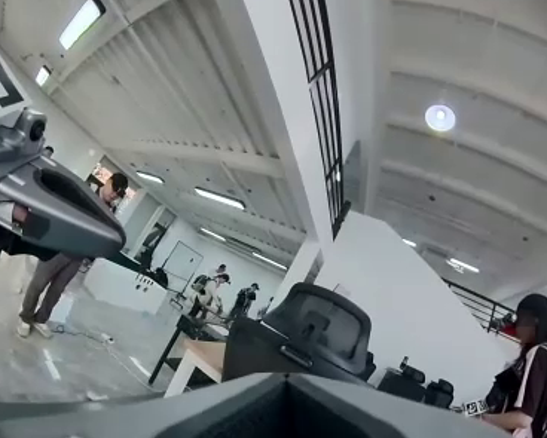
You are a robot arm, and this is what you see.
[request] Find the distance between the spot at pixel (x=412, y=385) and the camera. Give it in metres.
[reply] 1.99 m
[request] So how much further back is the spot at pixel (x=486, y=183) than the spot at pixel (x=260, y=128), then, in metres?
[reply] 2.08 m
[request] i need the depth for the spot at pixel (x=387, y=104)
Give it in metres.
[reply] 4.50 m
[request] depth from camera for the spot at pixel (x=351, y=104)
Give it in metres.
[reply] 3.41 m
